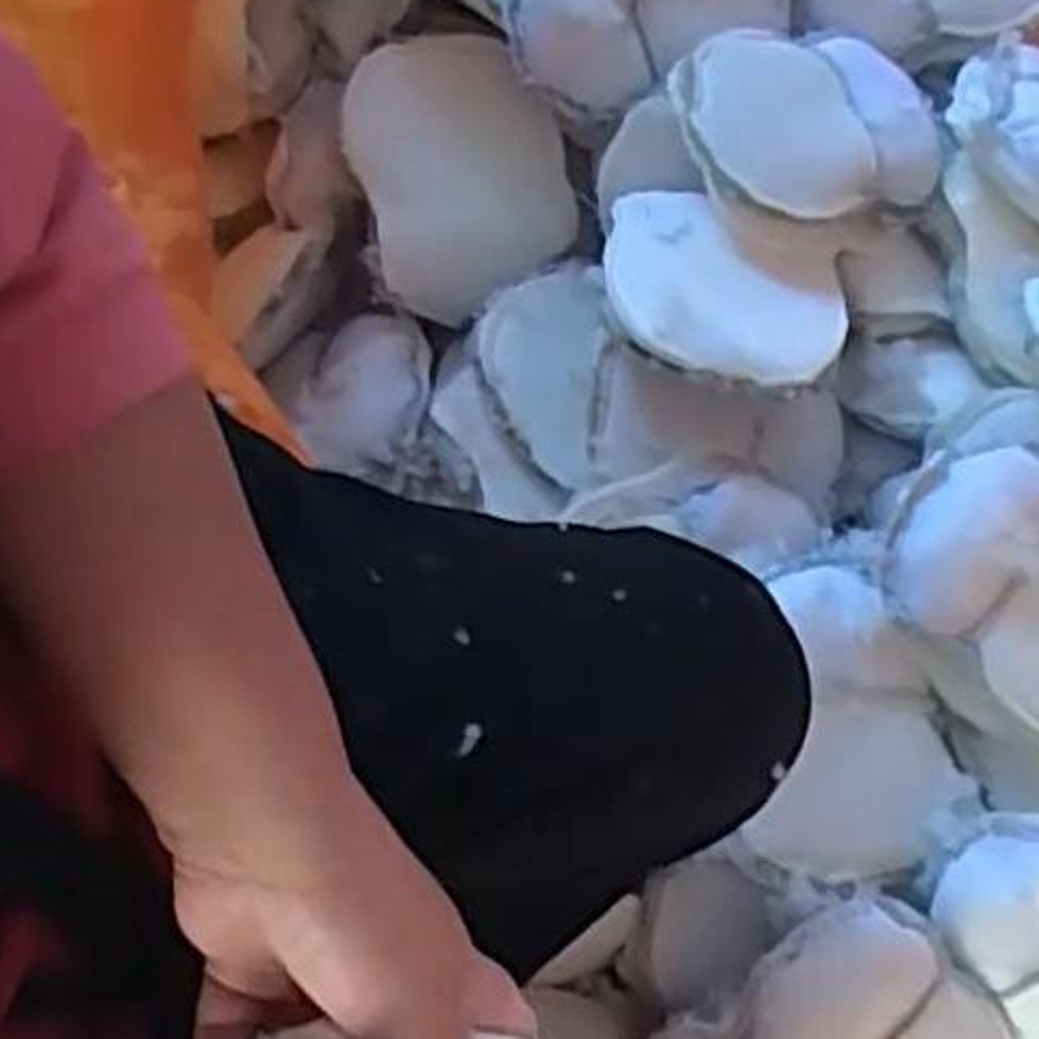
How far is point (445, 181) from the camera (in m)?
0.878
